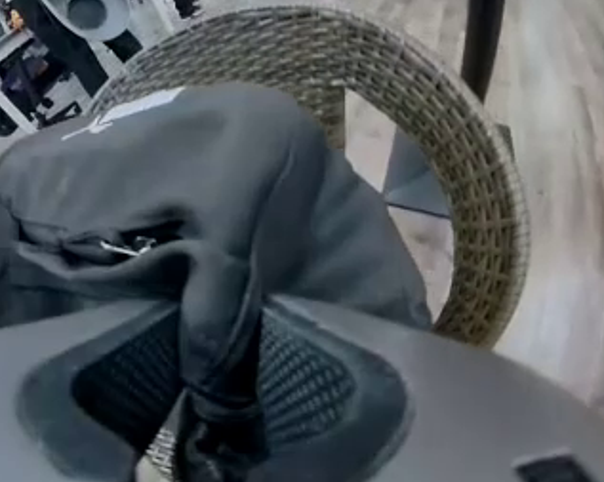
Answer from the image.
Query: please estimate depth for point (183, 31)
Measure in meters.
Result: 0.264 meters.
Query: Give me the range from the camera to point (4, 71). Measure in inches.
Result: 31.8 inches.
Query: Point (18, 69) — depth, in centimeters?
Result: 82.7 centimeters.
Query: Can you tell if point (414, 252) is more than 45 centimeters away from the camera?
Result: Yep.
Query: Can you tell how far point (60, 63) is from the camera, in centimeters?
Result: 103.1 centimeters.
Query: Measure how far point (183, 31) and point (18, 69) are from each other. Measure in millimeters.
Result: 1532 millimeters.
